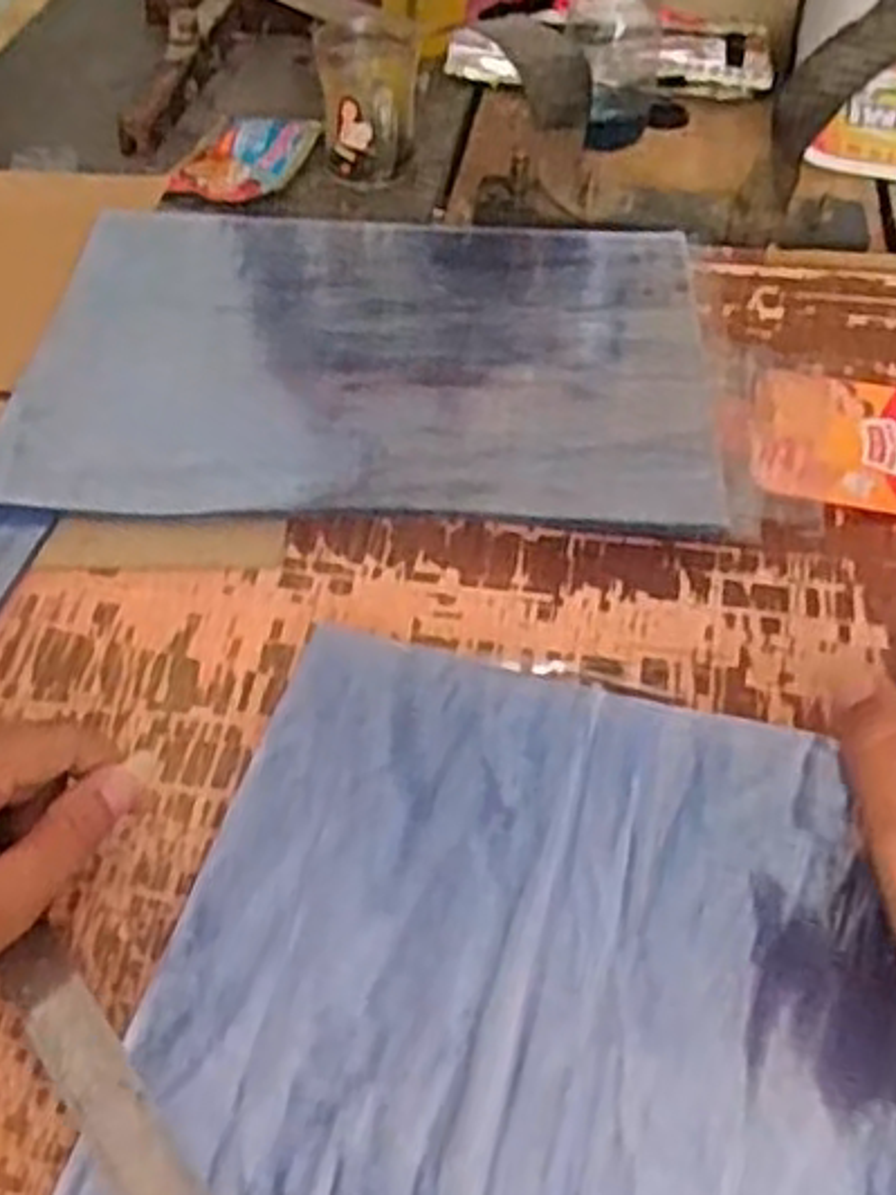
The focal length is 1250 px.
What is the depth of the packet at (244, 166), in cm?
87.3
